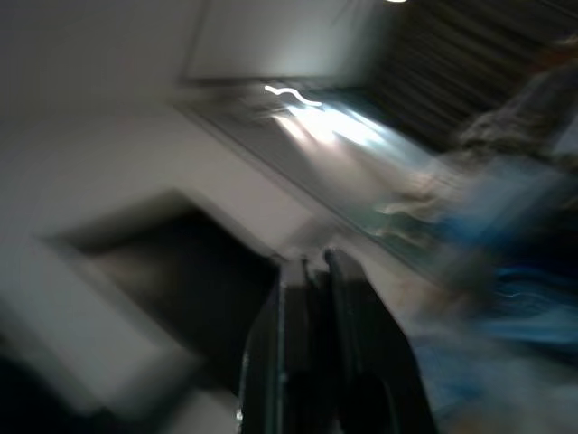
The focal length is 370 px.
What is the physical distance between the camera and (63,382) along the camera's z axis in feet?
2.755

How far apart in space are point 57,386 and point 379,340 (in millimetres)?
1011

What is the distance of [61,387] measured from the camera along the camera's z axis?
836mm

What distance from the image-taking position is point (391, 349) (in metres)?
0.068

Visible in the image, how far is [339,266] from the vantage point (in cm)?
8.6

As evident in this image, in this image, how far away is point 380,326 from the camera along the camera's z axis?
0.235ft

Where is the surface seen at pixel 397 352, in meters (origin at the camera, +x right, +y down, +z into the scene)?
(0.020, 0.026, 0.069)

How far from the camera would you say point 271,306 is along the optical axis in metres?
0.079

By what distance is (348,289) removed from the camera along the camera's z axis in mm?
77

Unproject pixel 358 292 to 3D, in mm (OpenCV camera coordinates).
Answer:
(15, 16, 77)

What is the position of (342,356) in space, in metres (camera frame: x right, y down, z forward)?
(0.010, 0.026, 0.067)

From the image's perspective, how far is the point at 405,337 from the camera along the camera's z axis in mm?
73

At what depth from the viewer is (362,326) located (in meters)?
0.069
